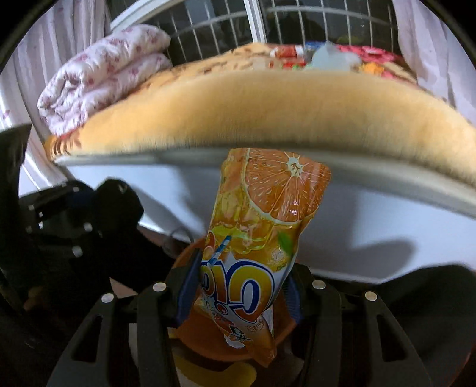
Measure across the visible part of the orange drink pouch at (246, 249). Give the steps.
Real size: about 4.9 cm
Edge pixels: (206, 237), (293, 264)
Size in pixels = sqrt((293 - 206)^2 + (264 - 237)^2) = 91 px
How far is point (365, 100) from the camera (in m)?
0.09
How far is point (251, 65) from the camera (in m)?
0.33
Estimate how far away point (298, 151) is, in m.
0.15
